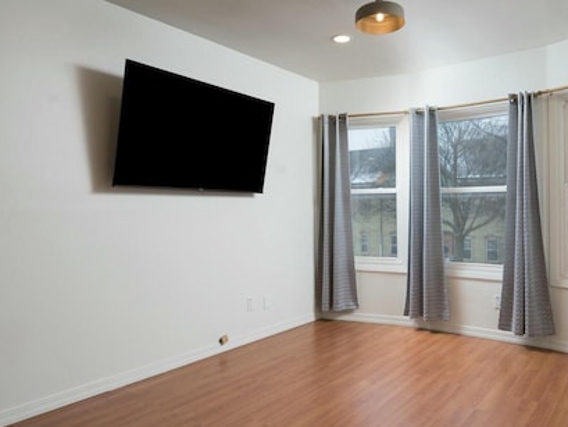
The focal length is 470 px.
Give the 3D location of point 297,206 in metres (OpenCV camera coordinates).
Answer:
(0.16, -0.07, 5.04)

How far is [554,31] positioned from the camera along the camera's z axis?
3577 millimetres

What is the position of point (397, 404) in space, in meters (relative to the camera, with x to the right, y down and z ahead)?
(0.72, 1.19, 2.92)

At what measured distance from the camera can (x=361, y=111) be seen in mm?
5072

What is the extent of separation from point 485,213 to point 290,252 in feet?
6.52

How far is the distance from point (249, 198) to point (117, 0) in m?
1.91

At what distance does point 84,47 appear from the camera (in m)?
3.24

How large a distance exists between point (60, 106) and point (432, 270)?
339 centimetres

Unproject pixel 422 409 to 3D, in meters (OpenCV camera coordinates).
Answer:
(0.85, 1.19, 2.82)

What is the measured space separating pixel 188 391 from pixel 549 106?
370cm

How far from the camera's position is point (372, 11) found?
2.90 m

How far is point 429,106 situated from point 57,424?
12.9 ft

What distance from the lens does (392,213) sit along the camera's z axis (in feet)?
16.5

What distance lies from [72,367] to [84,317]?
31cm

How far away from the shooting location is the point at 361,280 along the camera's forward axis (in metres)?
5.14

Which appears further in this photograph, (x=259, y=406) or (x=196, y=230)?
(x=196, y=230)

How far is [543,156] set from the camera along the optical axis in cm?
394

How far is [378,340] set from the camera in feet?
14.3

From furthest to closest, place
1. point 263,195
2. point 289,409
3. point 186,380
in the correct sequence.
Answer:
point 263,195
point 186,380
point 289,409

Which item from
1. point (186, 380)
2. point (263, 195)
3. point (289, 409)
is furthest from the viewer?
point (263, 195)

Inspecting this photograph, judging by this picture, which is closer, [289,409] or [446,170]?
[289,409]

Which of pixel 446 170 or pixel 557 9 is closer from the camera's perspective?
pixel 557 9

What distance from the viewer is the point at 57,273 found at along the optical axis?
10.1 ft
